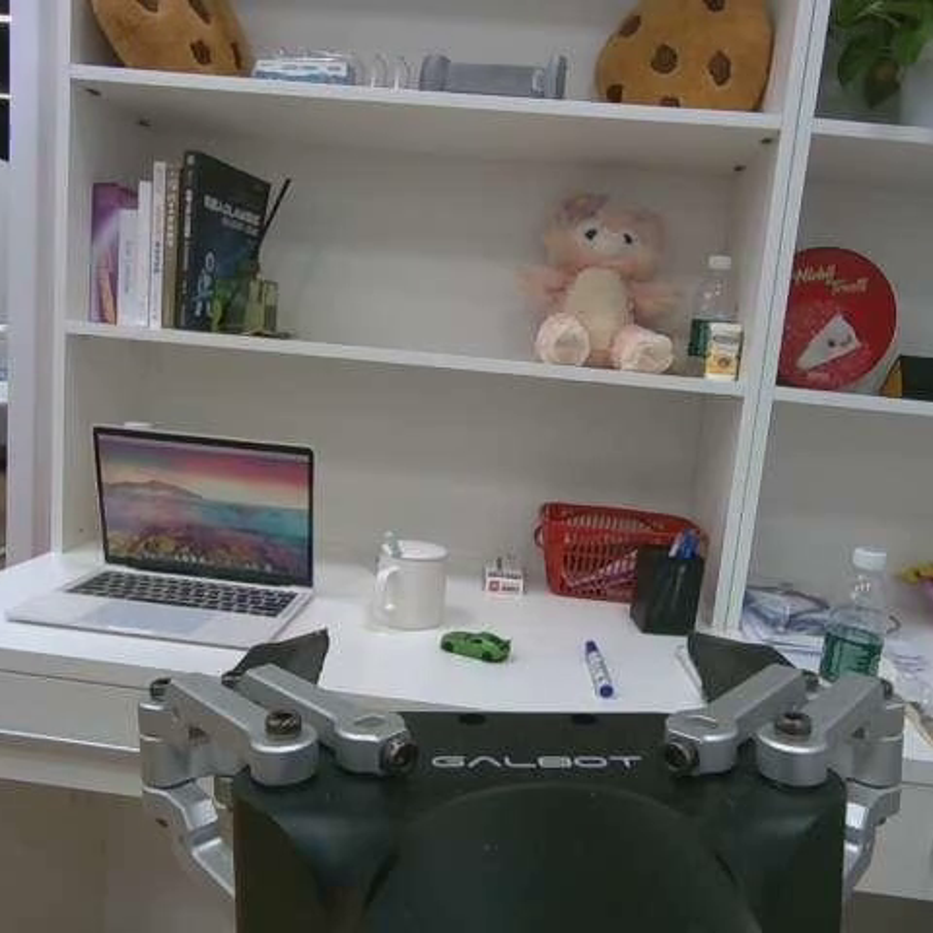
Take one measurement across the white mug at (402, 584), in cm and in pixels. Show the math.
True size: about 8.8 cm
Edges: (375, 582), (444, 587)
Apparent size = sqrt((444 - 375)^2 + (587 - 582)^2) = 69 px
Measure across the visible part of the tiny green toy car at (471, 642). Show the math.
True size: about 8.6 cm
Edges: (441, 635), (509, 652)
Apparent size = sqrt((509 - 441)^2 + (652 - 635)^2) = 70 px
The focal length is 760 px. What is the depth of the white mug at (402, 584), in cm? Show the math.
Distance from the camera = focal length * true size / apparent size = 760 * 8.8 / 69 = 96.9 cm
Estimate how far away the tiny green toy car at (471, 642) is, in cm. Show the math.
Distance from the camera = focal length * true size / apparent size = 760 * 8.6 / 70 = 93.4 cm
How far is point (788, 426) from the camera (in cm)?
126.4
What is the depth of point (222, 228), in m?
1.168
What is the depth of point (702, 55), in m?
1.056
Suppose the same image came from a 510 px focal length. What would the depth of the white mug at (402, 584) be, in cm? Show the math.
Distance from the camera = focal length * true size / apparent size = 510 * 8.8 / 69 = 65.0 cm
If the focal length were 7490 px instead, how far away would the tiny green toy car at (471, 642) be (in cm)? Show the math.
Distance from the camera = focal length * true size / apparent size = 7490 * 8.6 / 70 = 920.2 cm
